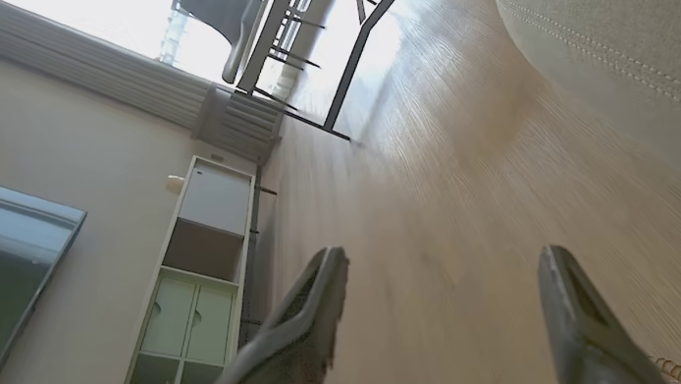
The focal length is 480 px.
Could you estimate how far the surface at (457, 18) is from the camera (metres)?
1.32
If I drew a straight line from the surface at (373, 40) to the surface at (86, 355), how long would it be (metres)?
1.71
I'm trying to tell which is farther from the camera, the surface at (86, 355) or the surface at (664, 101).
surface at (86, 355)
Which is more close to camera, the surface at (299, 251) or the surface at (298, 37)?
surface at (299, 251)
